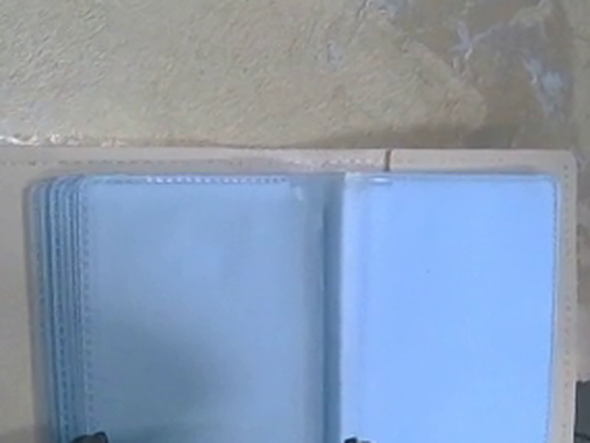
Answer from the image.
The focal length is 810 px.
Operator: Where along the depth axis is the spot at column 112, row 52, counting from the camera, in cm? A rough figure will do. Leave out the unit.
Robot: 16
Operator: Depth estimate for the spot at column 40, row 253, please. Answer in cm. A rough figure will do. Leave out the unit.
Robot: 15
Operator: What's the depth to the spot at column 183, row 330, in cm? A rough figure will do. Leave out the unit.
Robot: 16
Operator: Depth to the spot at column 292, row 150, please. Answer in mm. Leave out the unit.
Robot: 189
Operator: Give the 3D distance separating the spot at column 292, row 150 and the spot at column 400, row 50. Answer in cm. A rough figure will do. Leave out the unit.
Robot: 4
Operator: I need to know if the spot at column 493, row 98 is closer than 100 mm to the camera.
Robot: No
